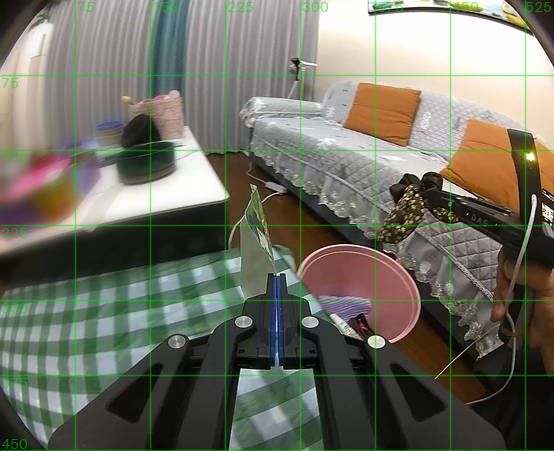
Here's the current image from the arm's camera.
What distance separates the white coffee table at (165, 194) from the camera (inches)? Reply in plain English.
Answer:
The photo places the white coffee table at (165, 194) at a depth of 12.6in.
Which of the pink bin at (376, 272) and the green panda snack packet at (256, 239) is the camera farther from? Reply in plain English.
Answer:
Of the pink bin at (376, 272) and the green panda snack packet at (256, 239), the camera is farther from the pink bin.
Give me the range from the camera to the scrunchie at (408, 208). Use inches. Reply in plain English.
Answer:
Seen from the camera, the scrunchie at (408, 208) lies at a depth of 8.7in.
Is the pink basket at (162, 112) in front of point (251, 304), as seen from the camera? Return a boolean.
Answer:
false
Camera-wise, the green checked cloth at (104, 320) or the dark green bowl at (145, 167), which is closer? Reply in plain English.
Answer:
Between the green checked cloth at (104, 320) and the dark green bowl at (145, 167), the one closer to the camera is the green checked cloth.
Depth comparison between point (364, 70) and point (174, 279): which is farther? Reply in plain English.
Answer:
Comparing point (174, 279) and point (364, 70), the more distant object is point (364, 70).
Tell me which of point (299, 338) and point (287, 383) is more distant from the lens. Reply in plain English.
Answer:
Comparing point (287, 383) and point (299, 338), the more distant object is point (287, 383).
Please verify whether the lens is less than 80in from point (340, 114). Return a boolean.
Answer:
true
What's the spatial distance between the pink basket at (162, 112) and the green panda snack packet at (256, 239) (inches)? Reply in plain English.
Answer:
The pink basket at (162, 112) and the green panda snack packet at (256, 239) are 30.2in apart.
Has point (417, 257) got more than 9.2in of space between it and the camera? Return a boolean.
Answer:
true
